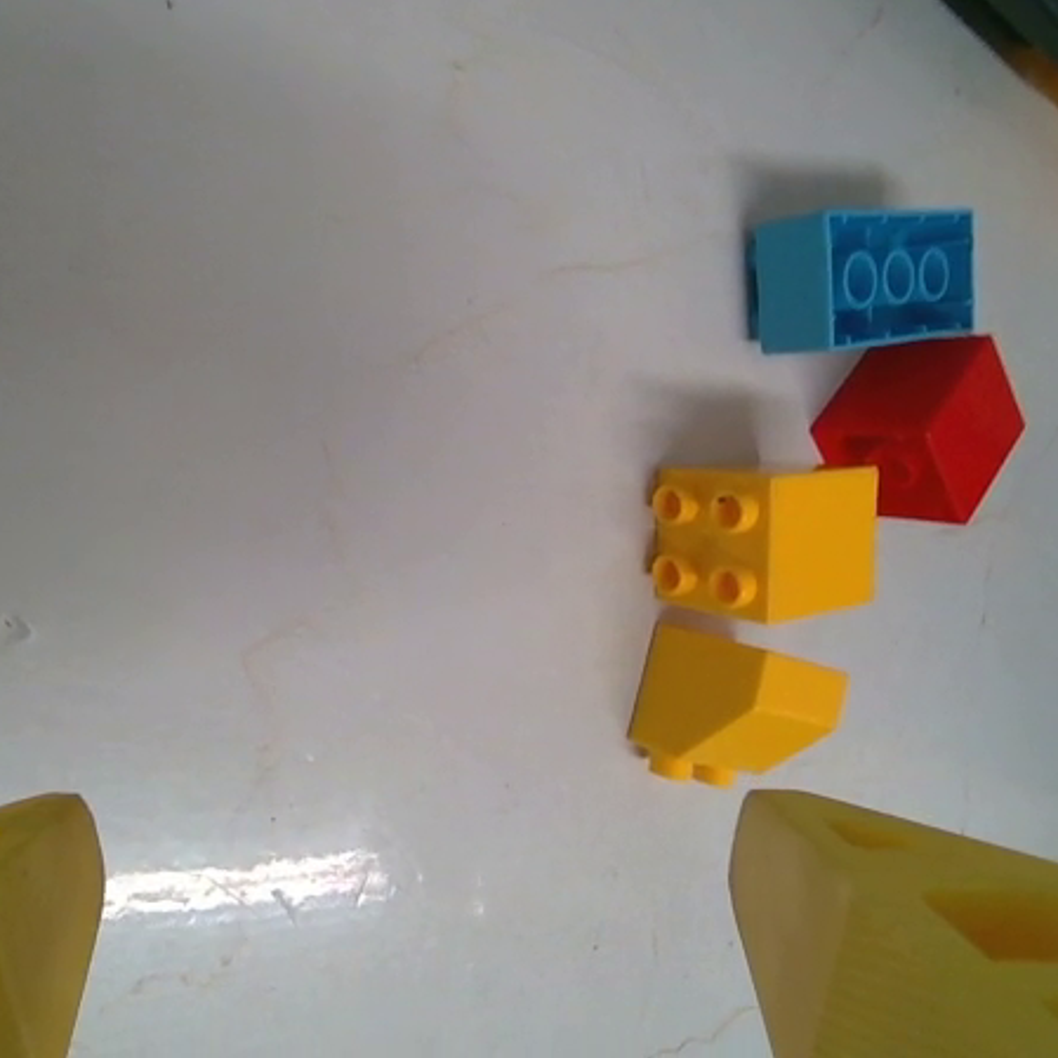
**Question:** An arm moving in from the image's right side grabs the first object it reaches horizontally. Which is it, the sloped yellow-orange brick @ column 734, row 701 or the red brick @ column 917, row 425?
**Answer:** The red brick.

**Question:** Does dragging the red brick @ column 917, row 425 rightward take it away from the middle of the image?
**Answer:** Yes.

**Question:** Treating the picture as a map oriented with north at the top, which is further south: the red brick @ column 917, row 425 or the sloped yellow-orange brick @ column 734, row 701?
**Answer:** The sloped yellow-orange brick.

